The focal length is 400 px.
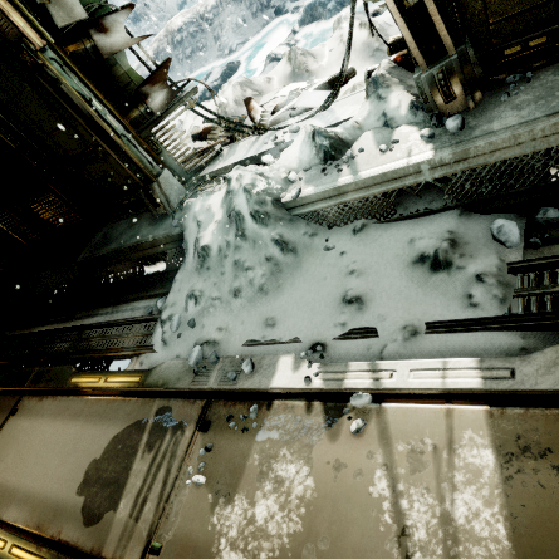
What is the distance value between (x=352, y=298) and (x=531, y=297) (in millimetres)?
1312

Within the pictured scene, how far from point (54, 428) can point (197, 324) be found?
2.15 m

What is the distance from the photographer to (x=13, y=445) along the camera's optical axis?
5.04 meters

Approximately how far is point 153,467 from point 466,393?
8.75 feet

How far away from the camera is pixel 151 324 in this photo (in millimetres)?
5020

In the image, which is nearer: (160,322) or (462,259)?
(462,259)

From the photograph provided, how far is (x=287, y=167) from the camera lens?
14.9 feet

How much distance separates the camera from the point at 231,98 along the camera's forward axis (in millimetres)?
7644

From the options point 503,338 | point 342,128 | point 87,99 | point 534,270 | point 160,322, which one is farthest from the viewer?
point 87,99

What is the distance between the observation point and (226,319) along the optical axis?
410 cm

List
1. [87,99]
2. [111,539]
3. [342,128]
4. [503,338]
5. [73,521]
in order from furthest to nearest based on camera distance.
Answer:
1. [87,99]
2. [342,128]
3. [73,521]
4. [111,539]
5. [503,338]

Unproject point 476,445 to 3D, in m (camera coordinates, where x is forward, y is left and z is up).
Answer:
(2.12, -1.13, -0.95)

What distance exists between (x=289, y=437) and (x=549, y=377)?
1.76 m

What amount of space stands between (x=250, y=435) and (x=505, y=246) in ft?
7.90

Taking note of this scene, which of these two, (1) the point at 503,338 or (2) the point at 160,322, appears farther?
(2) the point at 160,322

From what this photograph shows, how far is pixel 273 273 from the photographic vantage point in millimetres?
4020

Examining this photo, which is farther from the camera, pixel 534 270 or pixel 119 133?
pixel 119 133

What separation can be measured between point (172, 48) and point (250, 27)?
457cm

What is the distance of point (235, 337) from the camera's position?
12.8ft

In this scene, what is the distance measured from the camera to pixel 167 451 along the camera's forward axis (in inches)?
138

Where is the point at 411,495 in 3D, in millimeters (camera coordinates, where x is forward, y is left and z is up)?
(2150, -761, -1247)

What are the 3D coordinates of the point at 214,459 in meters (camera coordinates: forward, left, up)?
(3.15, 0.51, -1.44)

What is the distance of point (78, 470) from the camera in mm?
4022
